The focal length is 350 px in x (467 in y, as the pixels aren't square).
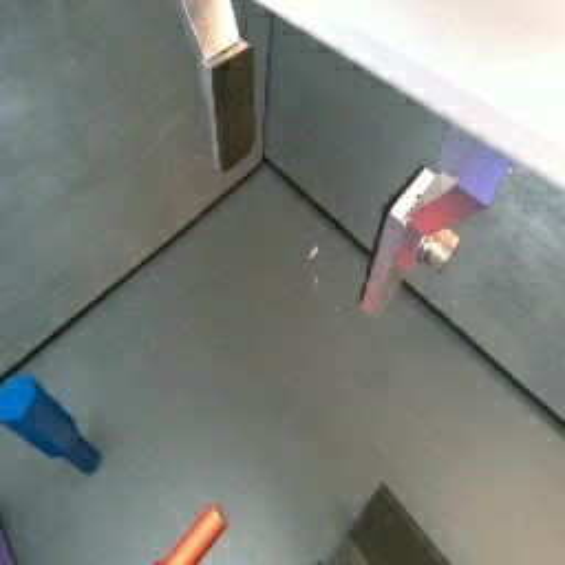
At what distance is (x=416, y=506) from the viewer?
0.26m

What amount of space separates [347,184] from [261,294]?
0.13 m

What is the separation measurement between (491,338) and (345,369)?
13.4cm

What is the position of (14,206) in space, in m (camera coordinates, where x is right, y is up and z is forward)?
(-0.230, 0.052, 0.300)

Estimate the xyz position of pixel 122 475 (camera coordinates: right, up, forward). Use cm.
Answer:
(-12.1, -11.3, 27.1)

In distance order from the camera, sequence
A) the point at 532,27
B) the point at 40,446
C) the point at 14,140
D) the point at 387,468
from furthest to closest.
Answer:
the point at 14,140 → the point at 387,468 → the point at 40,446 → the point at 532,27

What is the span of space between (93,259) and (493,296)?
374 millimetres

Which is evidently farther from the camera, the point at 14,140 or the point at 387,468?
the point at 14,140

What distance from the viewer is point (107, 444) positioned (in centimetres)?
28.2

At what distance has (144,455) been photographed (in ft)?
0.91

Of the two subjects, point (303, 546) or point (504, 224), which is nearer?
point (303, 546)

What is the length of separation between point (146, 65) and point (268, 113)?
0.14 meters

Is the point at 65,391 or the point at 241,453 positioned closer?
the point at 241,453

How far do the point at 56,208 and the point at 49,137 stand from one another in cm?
4.8

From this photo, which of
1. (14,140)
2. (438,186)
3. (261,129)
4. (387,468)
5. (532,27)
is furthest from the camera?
(261,129)

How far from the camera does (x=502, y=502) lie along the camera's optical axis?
26.1 centimetres

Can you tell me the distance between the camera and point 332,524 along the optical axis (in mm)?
255

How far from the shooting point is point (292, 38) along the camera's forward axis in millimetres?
367

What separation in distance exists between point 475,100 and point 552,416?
0.32m

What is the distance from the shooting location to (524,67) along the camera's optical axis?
62 mm

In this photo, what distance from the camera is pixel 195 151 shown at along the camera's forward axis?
15.18 inches

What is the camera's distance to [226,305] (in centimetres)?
34.4

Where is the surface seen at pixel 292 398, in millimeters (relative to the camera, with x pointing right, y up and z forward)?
(14, -74, 300)
